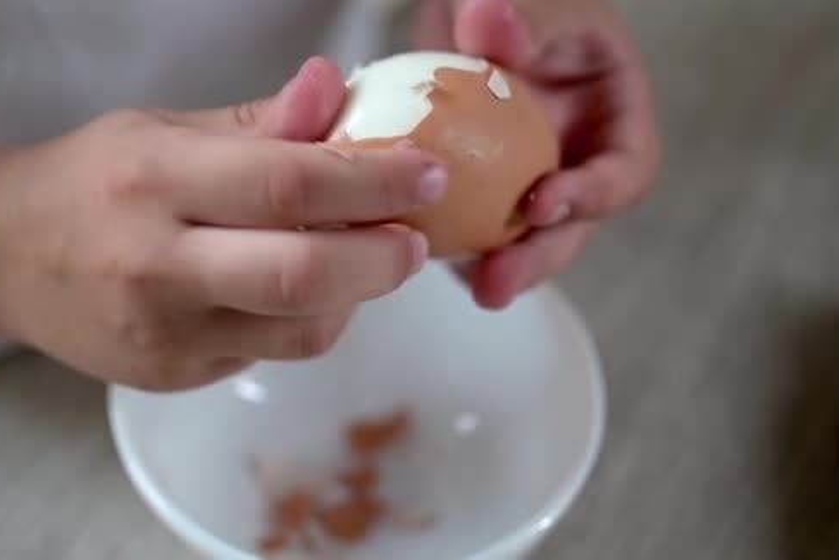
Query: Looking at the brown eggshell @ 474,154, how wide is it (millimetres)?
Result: about 42 millimetres
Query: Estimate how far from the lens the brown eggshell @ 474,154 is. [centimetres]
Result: about 38.6 centimetres
